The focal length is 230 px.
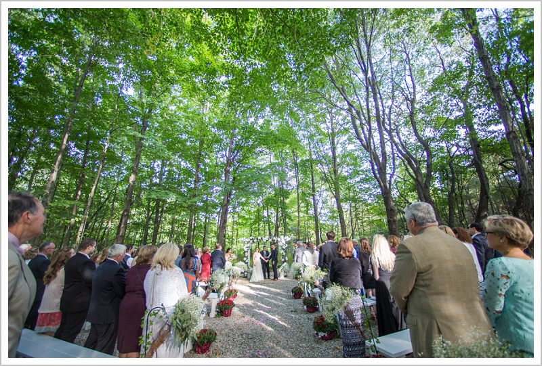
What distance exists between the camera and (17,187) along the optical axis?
12.0 m

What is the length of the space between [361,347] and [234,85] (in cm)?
642

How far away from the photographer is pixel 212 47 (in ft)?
18.8

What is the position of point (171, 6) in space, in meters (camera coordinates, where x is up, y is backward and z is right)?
(2.22, -2.90, -1.25)

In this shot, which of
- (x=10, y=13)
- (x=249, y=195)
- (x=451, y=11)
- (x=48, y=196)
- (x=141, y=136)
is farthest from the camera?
(x=249, y=195)

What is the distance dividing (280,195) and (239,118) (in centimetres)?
897

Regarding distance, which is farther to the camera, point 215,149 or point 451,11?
point 215,149

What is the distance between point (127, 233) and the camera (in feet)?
74.3

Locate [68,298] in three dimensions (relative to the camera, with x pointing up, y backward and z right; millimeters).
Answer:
(-1781, -3549, -3109)

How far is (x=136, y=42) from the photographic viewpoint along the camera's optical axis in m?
5.03

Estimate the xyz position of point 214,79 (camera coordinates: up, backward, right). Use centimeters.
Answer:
(359, -799, -196)

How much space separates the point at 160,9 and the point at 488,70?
7.44m

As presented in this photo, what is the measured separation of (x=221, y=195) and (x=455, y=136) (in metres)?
12.8

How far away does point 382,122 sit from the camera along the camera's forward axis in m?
9.62

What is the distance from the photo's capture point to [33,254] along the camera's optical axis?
4.81m

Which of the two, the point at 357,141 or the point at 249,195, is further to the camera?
the point at 357,141

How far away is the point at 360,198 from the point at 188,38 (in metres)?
15.8

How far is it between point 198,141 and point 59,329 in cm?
1279

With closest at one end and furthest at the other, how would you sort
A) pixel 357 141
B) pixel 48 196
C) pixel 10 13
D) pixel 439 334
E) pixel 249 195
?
1. pixel 439 334
2. pixel 10 13
3. pixel 48 196
4. pixel 249 195
5. pixel 357 141

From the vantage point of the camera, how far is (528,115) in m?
9.48

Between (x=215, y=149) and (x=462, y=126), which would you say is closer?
(x=462, y=126)

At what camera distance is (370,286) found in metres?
5.09

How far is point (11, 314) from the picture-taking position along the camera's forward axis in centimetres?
137
